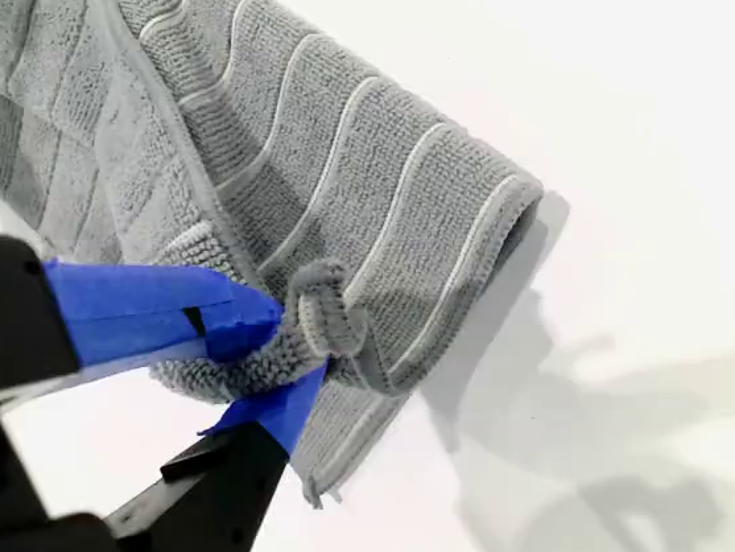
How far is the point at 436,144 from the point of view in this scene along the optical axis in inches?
6.53

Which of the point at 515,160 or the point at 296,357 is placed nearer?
the point at 296,357

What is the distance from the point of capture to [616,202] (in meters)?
0.158

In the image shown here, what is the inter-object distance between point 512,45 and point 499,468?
129mm

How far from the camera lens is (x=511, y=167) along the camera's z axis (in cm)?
15.9

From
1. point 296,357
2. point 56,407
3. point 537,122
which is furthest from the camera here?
point 56,407

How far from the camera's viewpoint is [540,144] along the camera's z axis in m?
0.163

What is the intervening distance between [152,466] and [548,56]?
23.9 cm

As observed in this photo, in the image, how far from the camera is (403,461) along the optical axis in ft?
0.691

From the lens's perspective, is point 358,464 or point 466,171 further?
point 358,464

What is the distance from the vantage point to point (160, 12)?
199 millimetres

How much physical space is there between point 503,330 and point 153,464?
183 mm

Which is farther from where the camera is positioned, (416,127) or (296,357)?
(416,127)

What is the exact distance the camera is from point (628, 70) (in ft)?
0.490

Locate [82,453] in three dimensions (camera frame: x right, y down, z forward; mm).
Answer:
(-145, 90, 303)

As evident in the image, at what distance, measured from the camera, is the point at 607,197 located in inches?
6.26

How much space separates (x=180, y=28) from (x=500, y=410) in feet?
0.532

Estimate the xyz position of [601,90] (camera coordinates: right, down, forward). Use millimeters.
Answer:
(60, -47, 153)

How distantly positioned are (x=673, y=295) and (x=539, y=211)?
41mm

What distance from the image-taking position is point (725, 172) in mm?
146

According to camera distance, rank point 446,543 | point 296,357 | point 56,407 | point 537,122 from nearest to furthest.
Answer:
point 296,357
point 537,122
point 446,543
point 56,407

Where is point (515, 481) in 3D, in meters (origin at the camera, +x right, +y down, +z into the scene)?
(0.048, 0.066, 0.193)

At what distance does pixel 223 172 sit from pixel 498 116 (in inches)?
3.48
